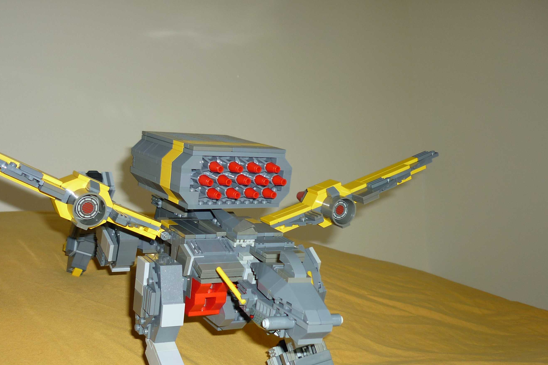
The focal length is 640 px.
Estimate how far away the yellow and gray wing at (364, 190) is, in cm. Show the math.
Edges: (260, 218), (424, 169)
Physical size: about 15.0 cm
Size in the image = sqrt((424 - 260)^2 + (218 - 169)^2) = 171 px
Depth = focal length * physical size / size in the image = 640 * 15.0 / 171 = 56.1 cm
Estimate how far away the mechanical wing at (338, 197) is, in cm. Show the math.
Edges: (260, 217), (425, 168)
Physical size: about 15.1 cm
Size in the image = sqrt((425 - 260)^2 + (217 - 168)^2) = 172 px
Depth = focal length * physical size / size in the image = 640 * 15.1 / 172 = 56.2 cm
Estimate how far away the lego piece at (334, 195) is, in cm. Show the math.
Edges: (261, 217), (424, 168)
Physical size: about 14.9 cm
Size in the image = sqrt((424 - 261)^2 + (217 - 168)^2) = 170 px
Depth = focal length * physical size / size in the image = 640 * 14.9 / 170 = 56.1 cm
